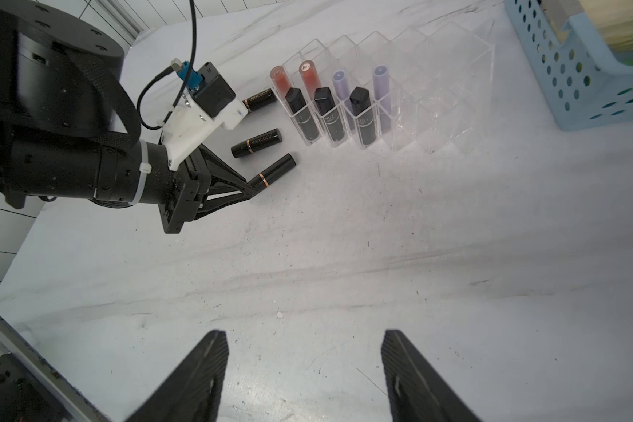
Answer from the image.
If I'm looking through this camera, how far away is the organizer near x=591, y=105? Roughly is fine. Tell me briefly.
Close to 21 centimetres.
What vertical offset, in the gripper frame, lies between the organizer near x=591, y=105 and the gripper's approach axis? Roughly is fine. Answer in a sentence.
Go 6 centimetres up.
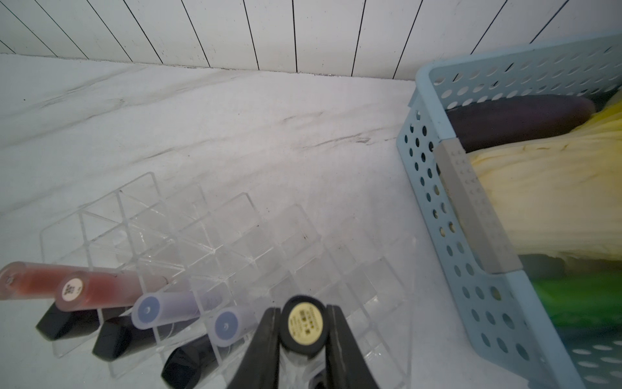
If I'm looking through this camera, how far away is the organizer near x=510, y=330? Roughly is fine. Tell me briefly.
Close to 13 centimetres.
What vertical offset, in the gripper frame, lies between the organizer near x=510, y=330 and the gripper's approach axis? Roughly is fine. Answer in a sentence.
Go 3 centimetres down.
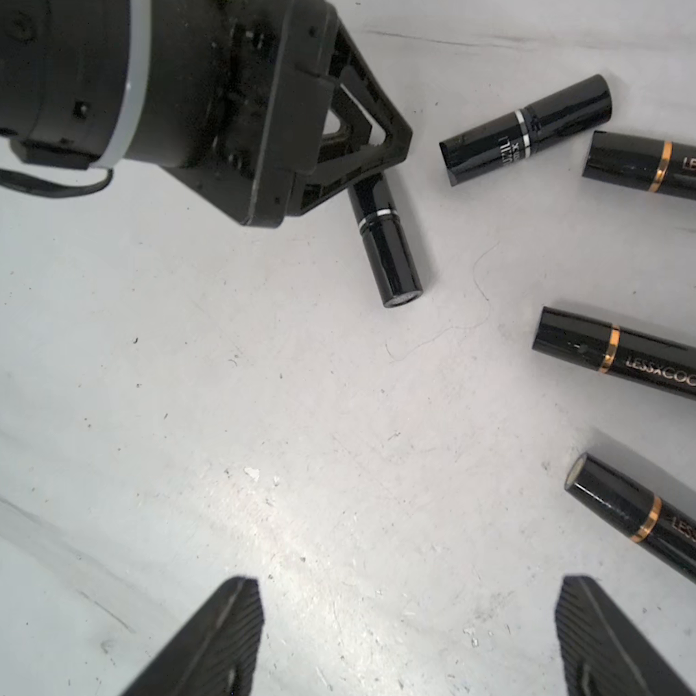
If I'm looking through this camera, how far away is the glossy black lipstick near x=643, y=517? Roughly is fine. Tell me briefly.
Close to 18 centimetres.
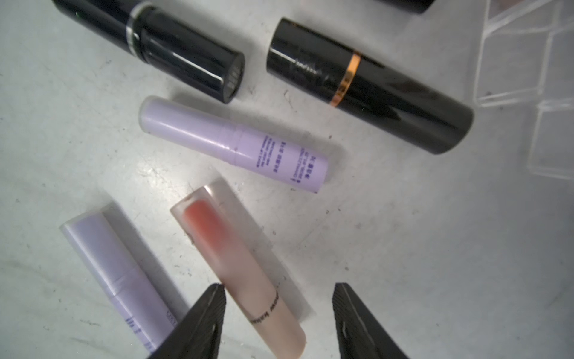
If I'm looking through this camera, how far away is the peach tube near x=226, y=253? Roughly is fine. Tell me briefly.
Close to 9 centimetres.
